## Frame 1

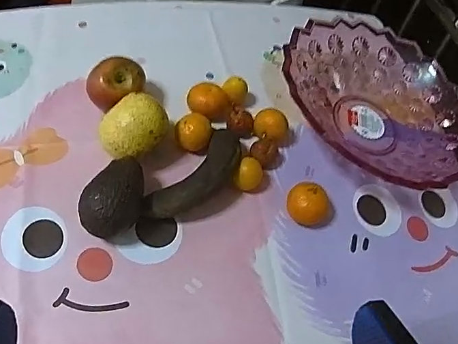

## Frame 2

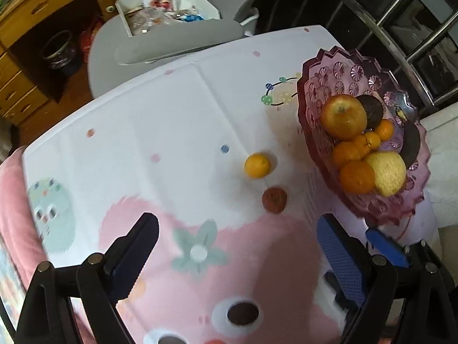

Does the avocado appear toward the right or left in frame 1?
Left.

